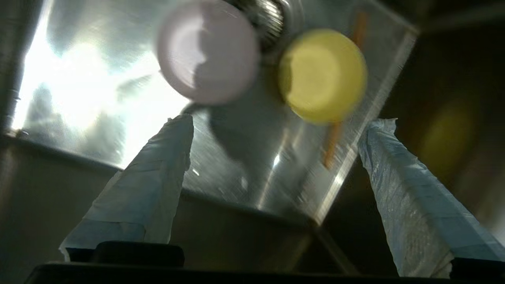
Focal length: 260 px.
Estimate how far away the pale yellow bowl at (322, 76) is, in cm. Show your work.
Physical size ≈ 12.2 cm
Edges: (294, 112), (351, 41)
Size in pixels = sqrt((351 - 294)^2 + (112 - 41)^2) = 91 px
Depth = focal length * physical size / size in pixels = 260 * 12.2 / 91 = 34.9 cm
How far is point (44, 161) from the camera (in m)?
0.31
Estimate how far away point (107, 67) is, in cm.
32.1
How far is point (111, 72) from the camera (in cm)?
32.3
